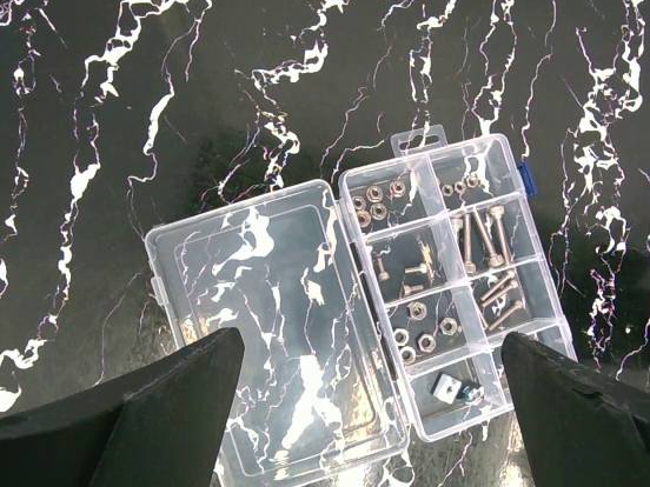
**Question:** whats the distance to the lid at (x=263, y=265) from the gripper fingers
Use centimeters. Tell me briefly.
**Answer:** 21.2 cm.

**Question:** How much space is there between your fingertips and the small nut at (x=428, y=344), in centimeters? Answer in a sentence.
**Answer:** The fingertips are 21.6 cm from the small nut at (x=428, y=344).

